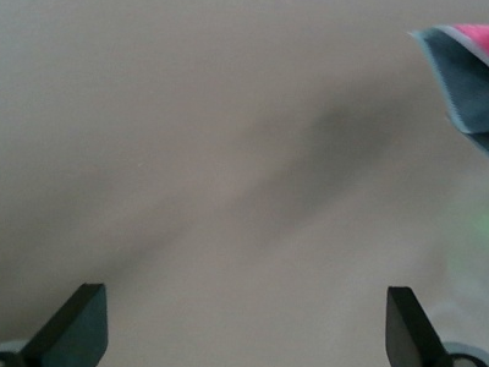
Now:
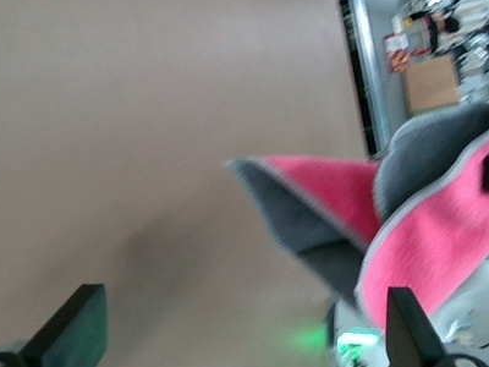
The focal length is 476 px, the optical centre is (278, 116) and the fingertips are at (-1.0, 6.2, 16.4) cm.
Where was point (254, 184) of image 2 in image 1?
[438, 56]
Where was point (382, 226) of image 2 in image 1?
out of view
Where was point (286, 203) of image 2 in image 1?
[469, 77]
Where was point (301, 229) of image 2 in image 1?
[483, 105]
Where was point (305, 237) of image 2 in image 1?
[487, 115]
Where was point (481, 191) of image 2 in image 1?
out of view
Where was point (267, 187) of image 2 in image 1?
[451, 59]
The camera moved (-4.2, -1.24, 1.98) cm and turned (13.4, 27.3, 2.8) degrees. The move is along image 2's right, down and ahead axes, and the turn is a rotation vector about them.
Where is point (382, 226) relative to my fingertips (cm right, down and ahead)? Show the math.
Match in image 1: out of view, so can't triangulate
Estimated depth ≈ 27.6 cm
Right of the camera = (x - centre x) * depth / focal length = (382 - 278) * 27.6 / 476 = 6.0 cm
Down from the camera = (y - centre y) * depth / focal length = (226 - 116) * 27.6 / 476 = 6.4 cm
From the fingertips = (right, down, depth) - fingertips = (6.0, 6.4, 27.6) - (-1.0, 6.2, 16.4) = (7.0, 0.2, 11.2) cm
Would the fingertips close on that exact spot? no
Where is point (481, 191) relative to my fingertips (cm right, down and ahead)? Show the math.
Match in image 1: out of view, so can't triangulate
Estimated depth ≈ 27.8 cm
Right of the camera = (x - centre x) * depth / focal length = (481 - 278) * 27.8 / 476 = 11.9 cm
Down from the camera = (y - centre y) * depth / focal length = (191 - 116) * 27.8 / 476 = 4.4 cm
From the fingertips = (right, down, depth) - fingertips = (11.9, 4.4, 27.8) - (-1.0, 6.2, 16.4) = (12.9, -1.8, 11.4) cm
Would the fingertips close on that exact spot? no
